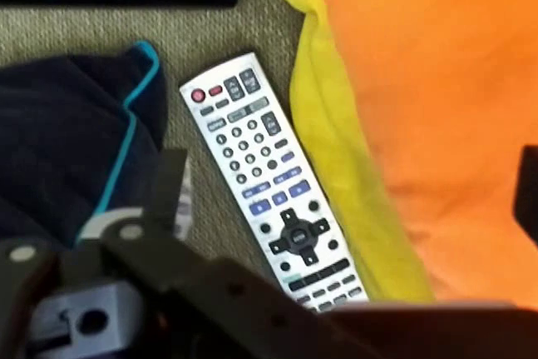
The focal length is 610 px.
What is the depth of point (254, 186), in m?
0.375
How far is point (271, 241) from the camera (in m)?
0.379
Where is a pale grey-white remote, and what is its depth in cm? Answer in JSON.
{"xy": [232, 102], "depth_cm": 36.6}
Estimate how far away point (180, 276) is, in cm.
9.6
